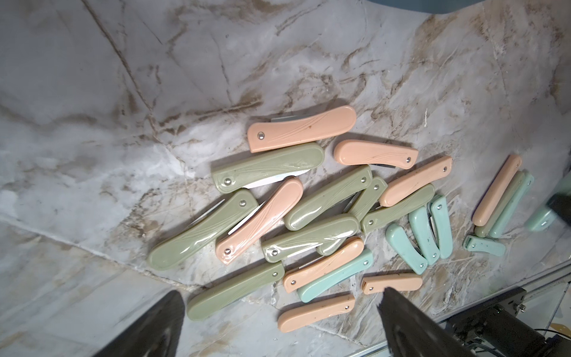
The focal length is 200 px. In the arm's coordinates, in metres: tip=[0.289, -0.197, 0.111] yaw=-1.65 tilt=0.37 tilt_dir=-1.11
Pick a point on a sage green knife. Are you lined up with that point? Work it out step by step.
Sage green knife: pixel (270, 166)
Where the gripper would land: (249, 218)
Gap right in the picture ≈ 0.020 m
Gap up in the picture ≈ 0.042 m
Picture right, in the arm's axes = (cos(yaw), sin(yaw)) = (cos(-1.65), sin(-1.65)) = (-0.079, -0.997)
Picture up, in the arm's axes = (-sin(yaw), cos(yaw)) = (0.997, -0.079)
Move = gap right · picture right + gap up · picture up = 0.020 · (-0.079, -0.997) + 0.042 · (0.997, -0.079) = (0.040, -0.023) m
Target = tip + move = (0.289, -0.197) + (0.040, -0.023) = (0.329, -0.220) m
Length of the move = √(0.040² + (-0.023)²) = 0.046 m
Lined up (within 0.02 m)? 0.046 ≥ 0.02, so no
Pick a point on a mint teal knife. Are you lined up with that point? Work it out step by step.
Mint teal knife: pixel (310, 290)
Where the gripper would land: (249, 218)
Gap right in the picture ≈ 0.062 m
Gap up in the picture ≈ -0.090 m
Picture right, in the arm's axes = (cos(yaw), sin(yaw)) = (cos(-1.65), sin(-1.65)) = (-0.079, -0.997)
Picture up, in the arm's axes = (-sin(yaw), cos(yaw)) = (0.997, -0.079)
Move = gap right · picture right + gap up · picture up = 0.062 · (-0.079, -0.997) + (-0.090) · (0.997, -0.079) = (-0.095, -0.055) m
Target = tip + move = (0.289, -0.197) + (-0.095, -0.055) = (0.194, -0.252) m
Length of the move = √((-0.095)² + (-0.055)²) = 0.110 m
Lined up (within 0.02 m)? 0.110 ≥ 0.02, so no
